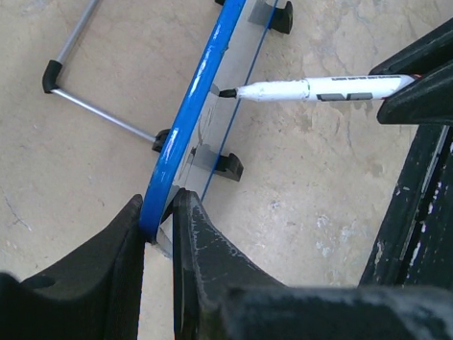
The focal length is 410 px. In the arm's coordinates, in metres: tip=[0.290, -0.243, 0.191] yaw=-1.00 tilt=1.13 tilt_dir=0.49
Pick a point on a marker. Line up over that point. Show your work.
Marker: at (344, 87)
Going straight down, the gripper lands at: (165, 200)
Offset right in the image ≈ 0.069 m
Offset up in the image ≈ 0.045 m
Image right, in the arm's axes = (cos(yaw), sin(yaw)) = (cos(-1.00), sin(-1.00)) = (0.540, -0.841)
Image up, in the arm's axes = (-sin(yaw), cos(yaw)) = (0.841, 0.540)
Move = offset right · image right + offset up · image up = 0.069 · (0.540, -0.841) + 0.045 · (0.841, 0.540) = (0.075, -0.034) m
Goal = tip + move = (0.290, -0.243) + (0.075, -0.034) = (0.365, -0.277) m
Length of the move = √(0.075² + (-0.034)²) = 0.082 m
Lined up to begin with (within 0.02 m)? 0.082 ≥ 0.02, so no
